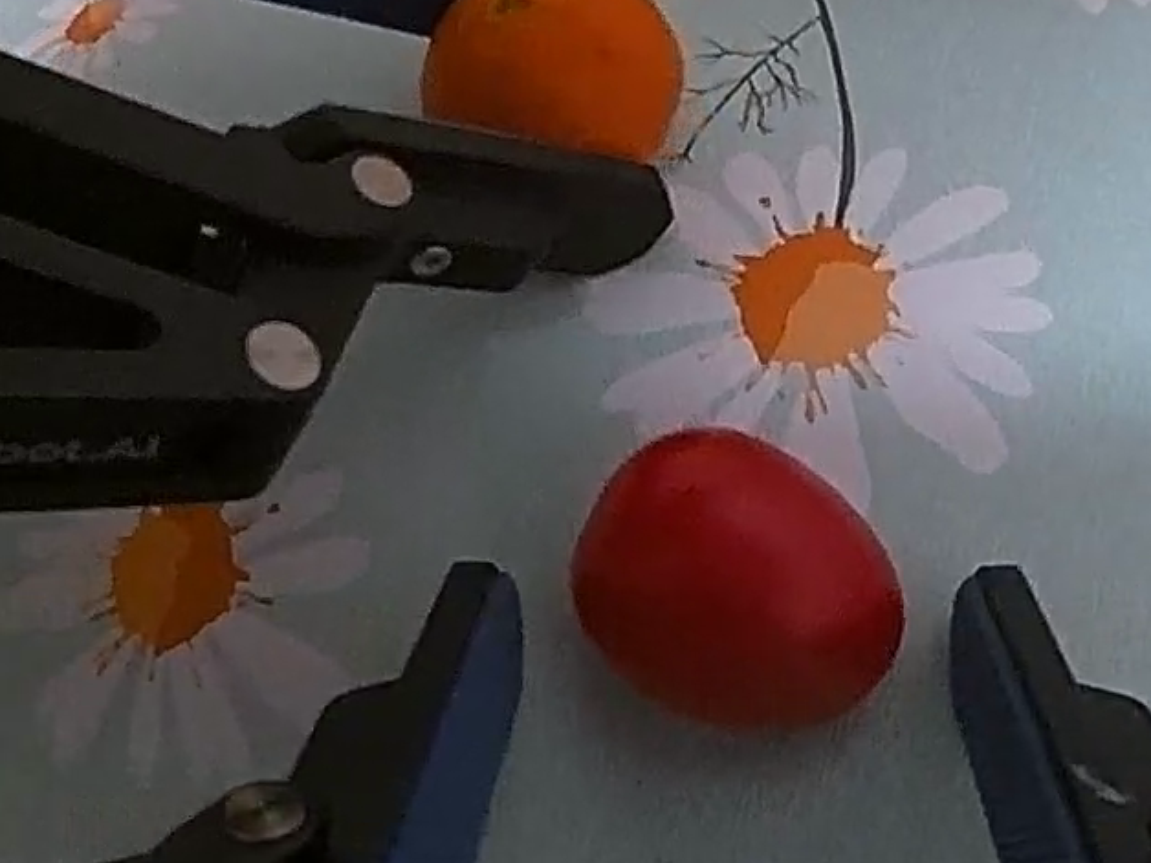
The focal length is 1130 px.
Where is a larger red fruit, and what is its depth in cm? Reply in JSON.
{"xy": [728, 581], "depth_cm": 10.7}
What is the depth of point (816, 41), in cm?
17.5
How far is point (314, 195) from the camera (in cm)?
10.5
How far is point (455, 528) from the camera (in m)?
0.137
